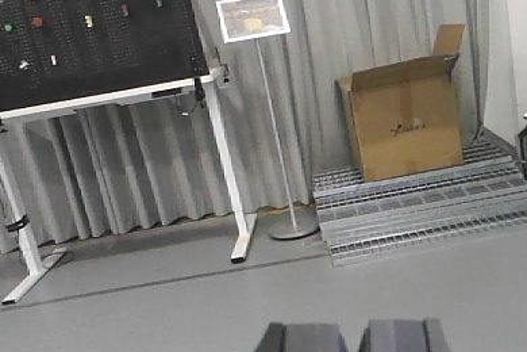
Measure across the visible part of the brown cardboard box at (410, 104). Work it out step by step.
True size ≈ 53.6 cm
Edges: (402, 62), (423, 170)
Size in the image = √((423 - 402)² + (170 - 62)²) = 110 px
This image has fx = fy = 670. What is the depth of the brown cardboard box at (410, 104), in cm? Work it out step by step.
Distance = focal length · true size / size in the image = 670 · 53.6 / 110 = 326.5 cm
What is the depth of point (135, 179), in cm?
362.8
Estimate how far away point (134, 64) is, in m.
2.845
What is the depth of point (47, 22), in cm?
278.8
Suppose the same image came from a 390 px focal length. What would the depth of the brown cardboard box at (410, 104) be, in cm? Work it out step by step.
Distance = focal length · true size / size in the image = 390 · 53.6 / 110 = 190.0 cm
